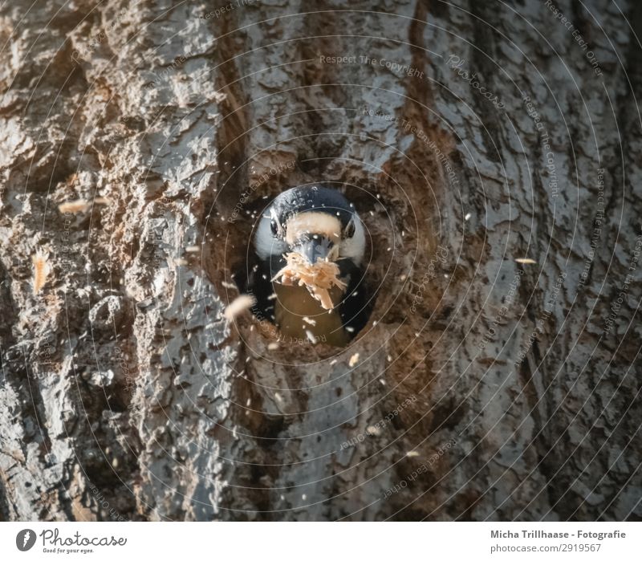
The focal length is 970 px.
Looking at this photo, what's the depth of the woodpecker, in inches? The z-distance from the camera to the woodpecker is 11.4 inches.
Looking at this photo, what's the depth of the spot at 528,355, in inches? The z-distance from the camera to the spot at 528,355 is 10.8 inches.
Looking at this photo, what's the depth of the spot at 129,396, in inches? The z-distance from the camera to the spot at 129,396 is 10.8 inches.
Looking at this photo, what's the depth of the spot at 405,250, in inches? The z-distance from the camera to the spot at 405,250 is 11.3 inches.
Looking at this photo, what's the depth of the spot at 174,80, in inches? The z-distance from the camera to the spot at 174,80 is 11.1 inches.
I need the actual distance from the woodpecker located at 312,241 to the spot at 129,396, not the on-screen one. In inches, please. Measured in 3D, the distance from the woodpecker located at 312,241 to the spot at 129,396 is 2.7 inches.
